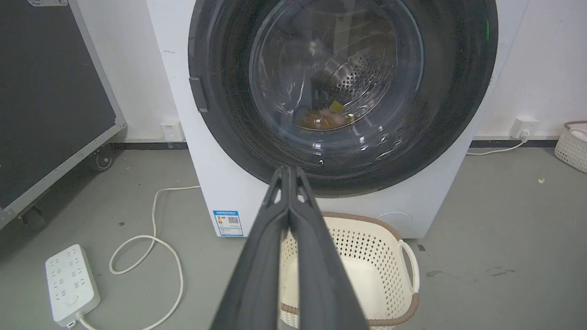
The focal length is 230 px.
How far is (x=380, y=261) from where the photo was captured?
22.51 inches

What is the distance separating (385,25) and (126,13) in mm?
995

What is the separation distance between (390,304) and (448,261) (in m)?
0.26

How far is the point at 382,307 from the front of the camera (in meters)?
0.51

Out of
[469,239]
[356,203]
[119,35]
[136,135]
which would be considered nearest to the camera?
[356,203]

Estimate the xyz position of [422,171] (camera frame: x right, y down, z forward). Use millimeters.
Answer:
(296, 27, 510)

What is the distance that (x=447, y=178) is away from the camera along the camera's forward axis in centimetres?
51.7

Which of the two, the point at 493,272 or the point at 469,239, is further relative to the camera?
the point at 469,239

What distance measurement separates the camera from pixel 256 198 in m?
0.58

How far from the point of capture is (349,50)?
0.41 m

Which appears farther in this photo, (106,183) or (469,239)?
(106,183)

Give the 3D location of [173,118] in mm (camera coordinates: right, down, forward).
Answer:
(-581, -202, 1087)

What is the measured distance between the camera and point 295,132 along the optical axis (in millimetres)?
498

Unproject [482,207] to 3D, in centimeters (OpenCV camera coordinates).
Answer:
(67.2, 16.9, 77.5)

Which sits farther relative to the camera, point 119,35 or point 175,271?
point 119,35

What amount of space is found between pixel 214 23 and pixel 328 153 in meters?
0.32

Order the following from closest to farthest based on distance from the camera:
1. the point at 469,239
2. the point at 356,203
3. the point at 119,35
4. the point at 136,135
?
the point at 356,203
the point at 469,239
the point at 119,35
the point at 136,135

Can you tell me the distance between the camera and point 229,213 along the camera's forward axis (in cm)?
61.3

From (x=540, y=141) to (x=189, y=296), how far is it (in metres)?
1.65

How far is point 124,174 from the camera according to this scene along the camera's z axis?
1022mm

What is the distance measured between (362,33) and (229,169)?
0.39 meters

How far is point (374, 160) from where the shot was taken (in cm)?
45.6

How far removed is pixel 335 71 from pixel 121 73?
1.02m
